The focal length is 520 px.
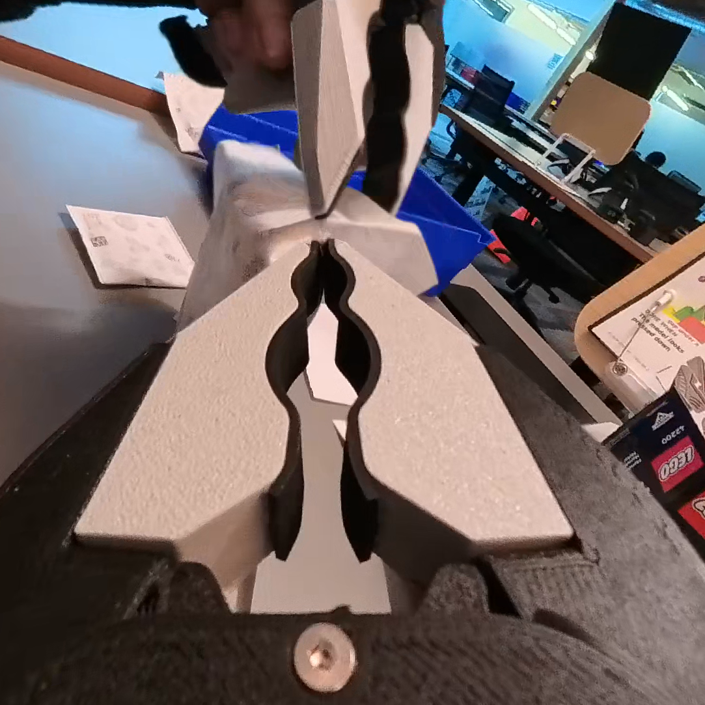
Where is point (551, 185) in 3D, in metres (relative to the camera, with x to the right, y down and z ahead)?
(0.716, -0.622, 1.872)

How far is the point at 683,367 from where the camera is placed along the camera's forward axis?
441 mm

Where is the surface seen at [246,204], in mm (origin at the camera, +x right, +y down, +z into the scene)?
(-34, -49, 162)

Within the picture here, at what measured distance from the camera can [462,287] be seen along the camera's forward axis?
749mm

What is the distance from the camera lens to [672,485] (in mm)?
340

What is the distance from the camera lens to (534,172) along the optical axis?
1.929 m

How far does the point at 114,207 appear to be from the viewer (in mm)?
437

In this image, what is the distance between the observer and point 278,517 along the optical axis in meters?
0.076

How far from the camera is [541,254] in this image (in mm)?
2320

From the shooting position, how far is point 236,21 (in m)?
0.203

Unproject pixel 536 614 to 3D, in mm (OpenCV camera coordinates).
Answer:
(20, 27, 62)

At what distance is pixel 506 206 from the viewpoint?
493.3 cm
